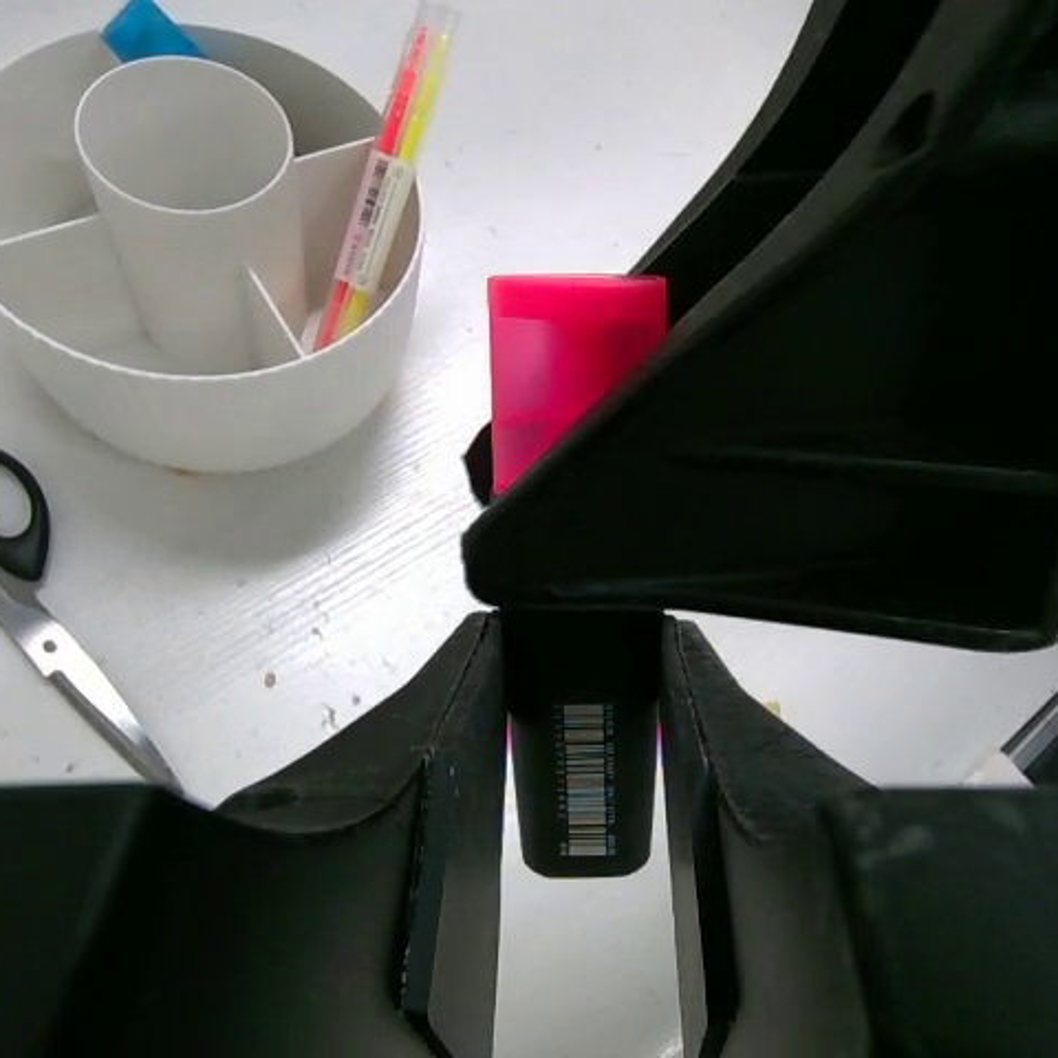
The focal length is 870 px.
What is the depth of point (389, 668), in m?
0.34
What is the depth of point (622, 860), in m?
0.15
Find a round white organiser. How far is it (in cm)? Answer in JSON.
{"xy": [144, 214], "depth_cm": 25.3}
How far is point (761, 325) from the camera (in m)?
0.10
